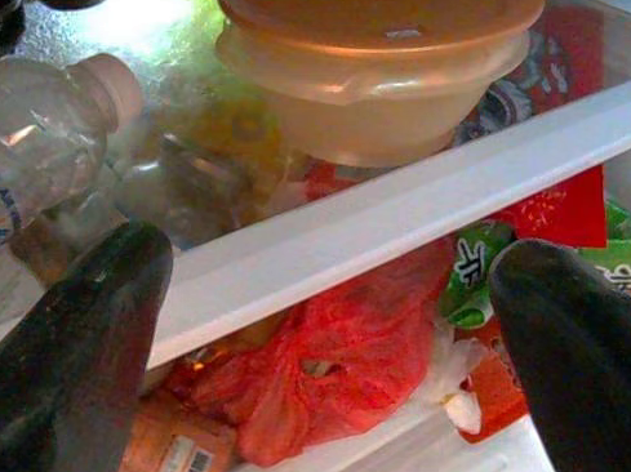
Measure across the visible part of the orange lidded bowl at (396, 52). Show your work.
Physical span ≈ 12.1 cm
Edges: (215, 48), (526, 56)
Span in the image = √((526 - 215)² + (56 - 48)²) = 311 px
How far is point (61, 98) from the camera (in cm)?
19.1
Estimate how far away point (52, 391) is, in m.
0.059
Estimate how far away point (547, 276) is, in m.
0.084
